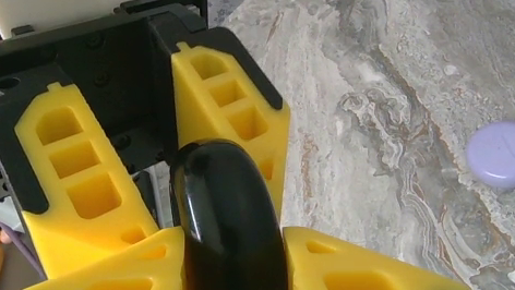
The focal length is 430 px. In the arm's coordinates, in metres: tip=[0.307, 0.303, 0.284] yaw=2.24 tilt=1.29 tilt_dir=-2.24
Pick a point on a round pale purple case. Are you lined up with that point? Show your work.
Round pale purple case: pixel (506, 154)
Spot straight below the gripper: (237, 248)
Offset right in the image ≈ 0.052 m
Offset up in the image ≈ 0.130 m
Image right, in the arm's axes = (cos(yaw), sin(yaw)) = (cos(2.24), sin(2.24)) = (-0.620, 0.784)
Image up, in the arm's axes = (-sin(yaw), cos(yaw)) = (-0.784, -0.620)
Move = offset right × image right + offset up × image up = 0.052 × (-0.620, 0.784) + 0.130 × (-0.784, -0.620) = (-0.134, -0.040) m
Target = tip + move = (0.307, 0.303) + (-0.134, -0.040) = (0.173, 0.263) m
Distance to move = √((-0.134)² + (-0.040)²) = 0.140 m
Lined up (within 0.02 m)? 0.140 ≥ 0.02, so no
